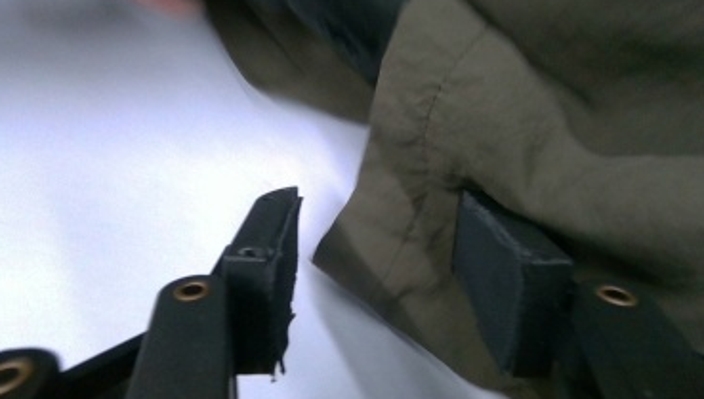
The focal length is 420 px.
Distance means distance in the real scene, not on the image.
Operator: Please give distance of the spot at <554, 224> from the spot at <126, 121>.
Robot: 14.5cm
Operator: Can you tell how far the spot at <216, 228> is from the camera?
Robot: 13.0cm
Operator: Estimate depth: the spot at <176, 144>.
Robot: 14.5cm
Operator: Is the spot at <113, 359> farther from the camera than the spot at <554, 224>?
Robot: no
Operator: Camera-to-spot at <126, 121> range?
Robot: 15.0cm
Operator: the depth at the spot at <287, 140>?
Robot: 14.3cm
